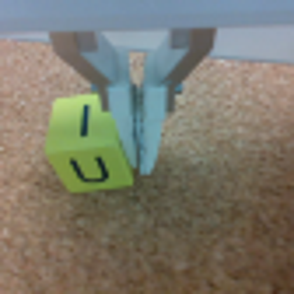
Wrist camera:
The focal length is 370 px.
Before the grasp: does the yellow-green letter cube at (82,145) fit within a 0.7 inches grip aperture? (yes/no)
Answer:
No
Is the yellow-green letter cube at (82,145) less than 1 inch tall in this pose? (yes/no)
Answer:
No
